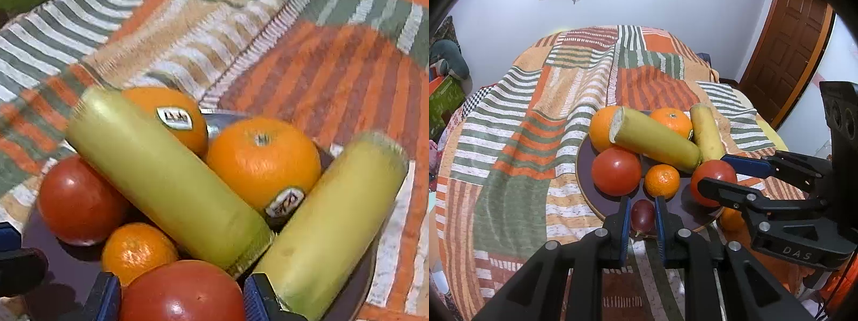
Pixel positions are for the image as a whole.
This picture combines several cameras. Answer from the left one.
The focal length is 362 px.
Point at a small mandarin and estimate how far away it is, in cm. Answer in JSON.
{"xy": [139, 252], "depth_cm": 15.9}
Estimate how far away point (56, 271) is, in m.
0.184
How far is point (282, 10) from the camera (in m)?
0.334
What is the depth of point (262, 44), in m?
0.316
